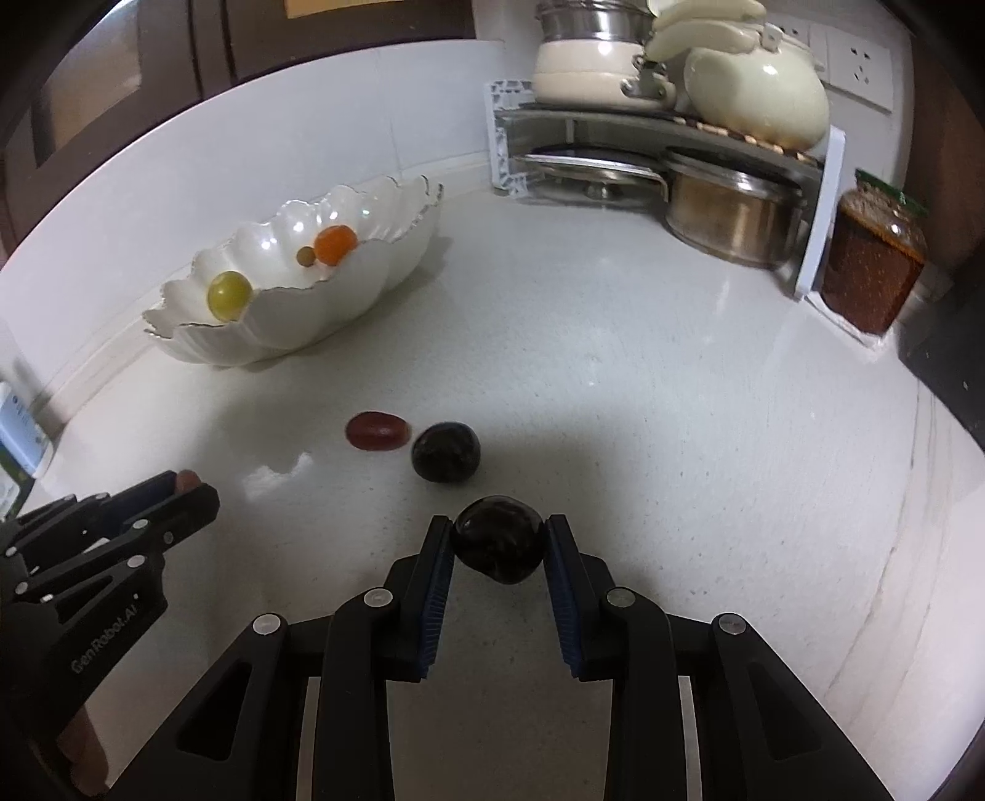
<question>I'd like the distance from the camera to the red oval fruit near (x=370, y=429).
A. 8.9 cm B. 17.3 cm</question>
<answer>B.</answer>
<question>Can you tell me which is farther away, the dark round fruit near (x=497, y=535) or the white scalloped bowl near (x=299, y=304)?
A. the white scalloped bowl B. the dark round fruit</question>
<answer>A.</answer>
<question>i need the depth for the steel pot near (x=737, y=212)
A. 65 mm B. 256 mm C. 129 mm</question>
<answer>B.</answer>
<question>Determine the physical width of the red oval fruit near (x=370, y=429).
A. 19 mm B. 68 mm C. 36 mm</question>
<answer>A.</answer>
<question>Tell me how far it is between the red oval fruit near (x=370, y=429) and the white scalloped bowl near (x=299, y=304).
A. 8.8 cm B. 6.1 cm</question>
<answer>A.</answer>
